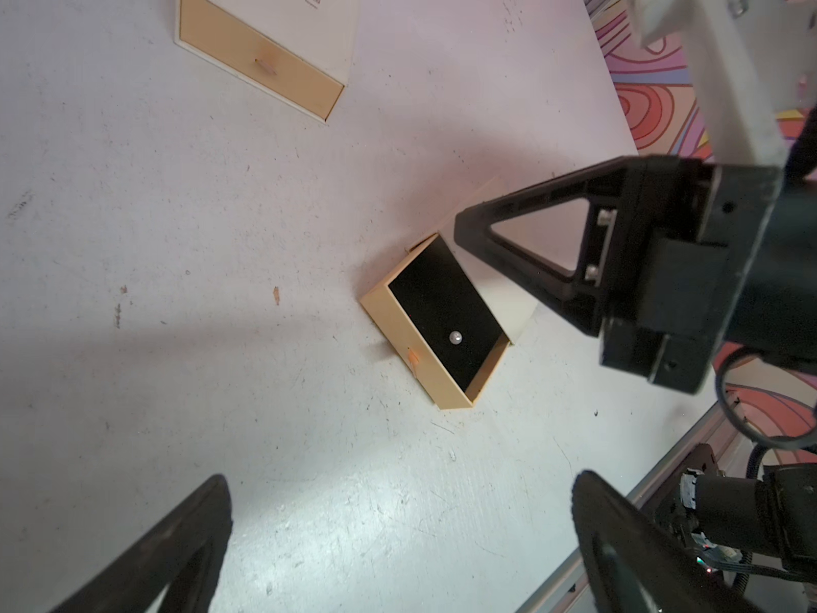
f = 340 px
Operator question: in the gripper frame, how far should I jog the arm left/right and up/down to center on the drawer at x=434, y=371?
Right by 2.2 cm, then down by 4.0 cm
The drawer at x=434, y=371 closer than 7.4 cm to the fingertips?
No
